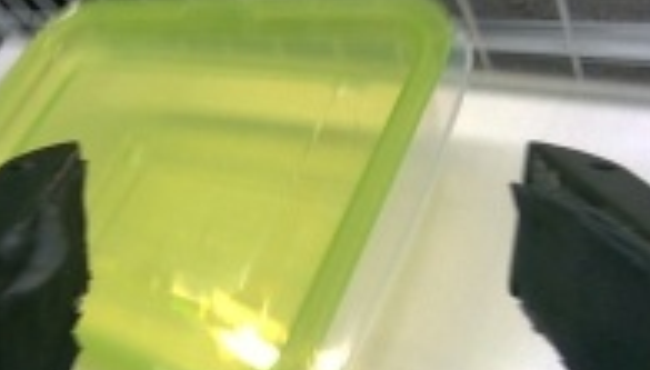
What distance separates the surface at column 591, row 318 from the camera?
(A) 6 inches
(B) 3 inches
B
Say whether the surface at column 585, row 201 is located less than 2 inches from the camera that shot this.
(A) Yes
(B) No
B
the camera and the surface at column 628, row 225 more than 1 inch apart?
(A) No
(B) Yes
B
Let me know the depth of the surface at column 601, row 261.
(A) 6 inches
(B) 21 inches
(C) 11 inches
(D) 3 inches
D
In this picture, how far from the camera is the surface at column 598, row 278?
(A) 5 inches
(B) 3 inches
B
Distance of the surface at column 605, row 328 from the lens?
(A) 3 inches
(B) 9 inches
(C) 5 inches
A
